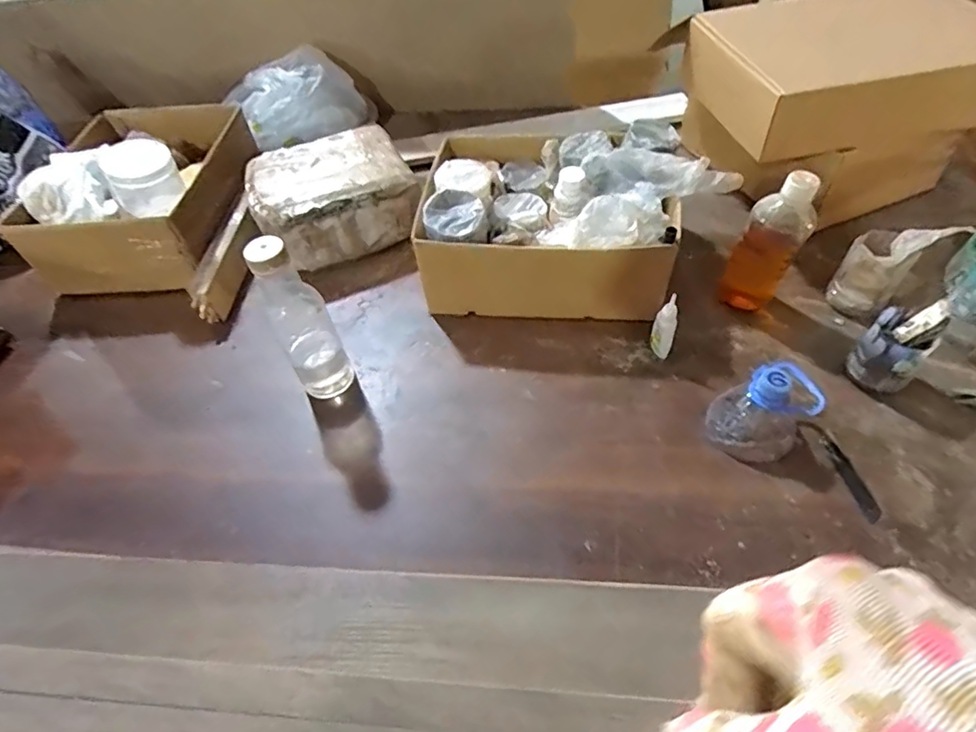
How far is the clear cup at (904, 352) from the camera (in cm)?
60.7
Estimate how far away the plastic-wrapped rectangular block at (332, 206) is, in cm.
86.2
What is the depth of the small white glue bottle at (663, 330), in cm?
65.7
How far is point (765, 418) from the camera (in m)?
0.54
